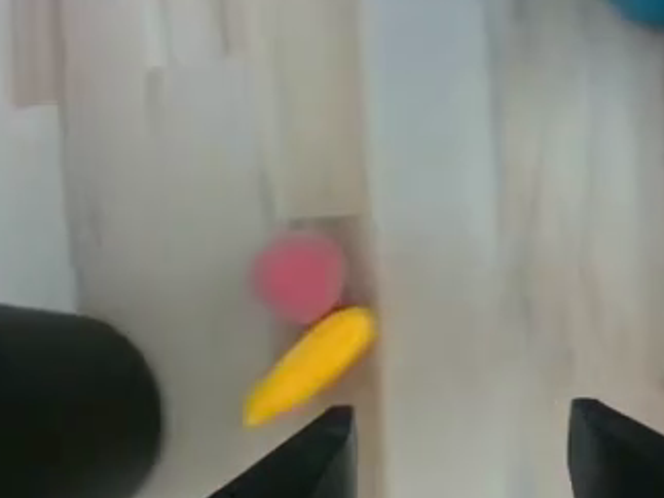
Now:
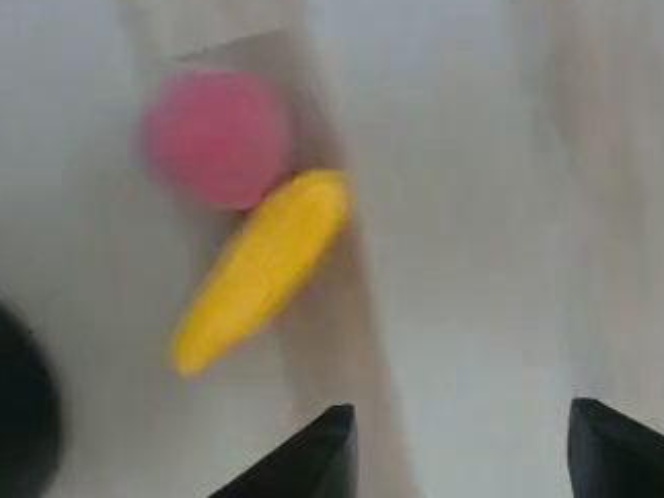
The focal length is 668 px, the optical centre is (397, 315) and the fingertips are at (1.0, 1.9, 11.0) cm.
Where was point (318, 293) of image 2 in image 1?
[345, 386]
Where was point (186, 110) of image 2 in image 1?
[284, 257]
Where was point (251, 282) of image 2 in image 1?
[301, 371]
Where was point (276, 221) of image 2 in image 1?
[325, 334]
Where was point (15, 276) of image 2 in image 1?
[155, 340]
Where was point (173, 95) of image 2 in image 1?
[278, 247]
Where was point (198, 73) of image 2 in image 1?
[297, 235]
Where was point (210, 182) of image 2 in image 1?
[288, 303]
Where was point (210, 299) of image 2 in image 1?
[273, 378]
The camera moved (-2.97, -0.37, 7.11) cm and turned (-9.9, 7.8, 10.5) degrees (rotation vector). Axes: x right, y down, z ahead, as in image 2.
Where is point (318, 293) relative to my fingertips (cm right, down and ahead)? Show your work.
In image 1: (345, 386)
Lens distortion: small
Without the rotation = (345, 386) rotated by (9.9, -7.8, -10.5) degrees = (256, 288)
Parallax in x = 256 - 318 = -62 px
Pixels from centre = 256 - 397 = -141 px
Depth = (focal length * move right - pixels from centre * move ahead) / parallax = (668 * (-2.97) - (-141) * 7.11) / (-62) = (-1983.96 - (-1002.51)) / (-62) = -981.45 / (-62) = 15.8 cm
Right of the camera = (x - centre x) * depth / focal length = (318 - 397) * 15.8 / 668 = -1.9 cm
Down from the camera = (y - centre y) * depth / focal length = (293 - 315) * 15.8 / 668 = -0.5 cm
From the fingertips = (right, down, depth) - fingertips = (-1.9, -0.5, 15.8) - (1.0, 1.9, 11.0) = (-2.9, -2.4, 4.8) cm
If I closed now, would that point be between the fingertips? no
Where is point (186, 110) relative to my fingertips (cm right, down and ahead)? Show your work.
In image 1: (284, 257)
Lens distortion: small
Without the rotation = (284, 257) rotated by (9.9, -7.8, -10.5) degrees = (163, 166)
Parallax in y = 166 - 110 = 56 px
Pixels from centre = 166 - 315 = -149 px
Depth = (focal length * move down - pixels from centre * move ahead) / parallax = (668 * (-0.37) - (-149) * 7.11) / 56 = (-247.16 - (-1059.39)) / 56 = 812.23 / 56 = 14.5 cm
Right of the camera = (x - centre x) * depth / focal length = (186 - 397) * 14.5 / 668 = -4.6 cm
Down from the camera = (y - centre y) * depth / focal length = (110 - 315) * 14.5 / 668 = -4.4 cm
From the fingertips = (right, down, depth) - fingertips = (-4.6, -4.4, 14.5) - (1.0, 1.9, 11.0) = (-5.6, -6.3, 3.5) cm
If I closed now, would that point be between the fingertips? no
